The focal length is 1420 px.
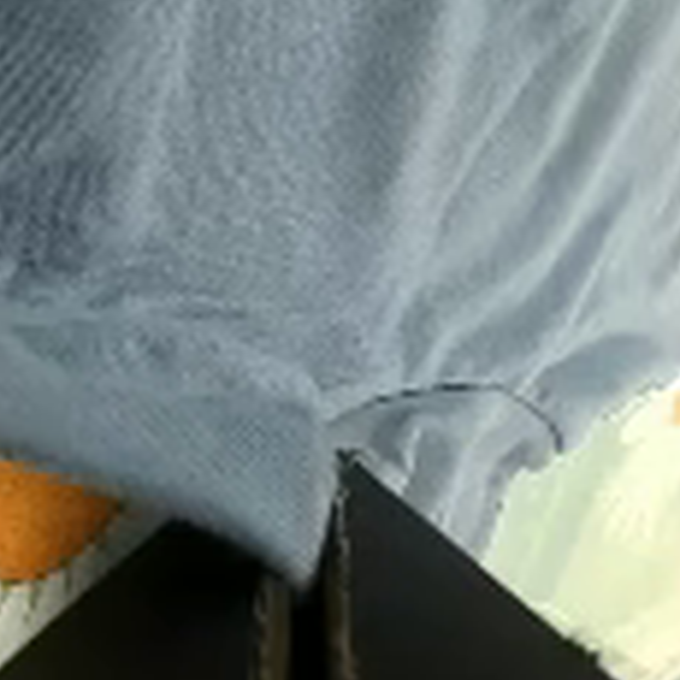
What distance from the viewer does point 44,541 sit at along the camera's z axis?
0.214 meters

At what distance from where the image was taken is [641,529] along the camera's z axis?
50.1 centimetres

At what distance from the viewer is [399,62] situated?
21.6 cm

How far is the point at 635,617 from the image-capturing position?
55.4cm
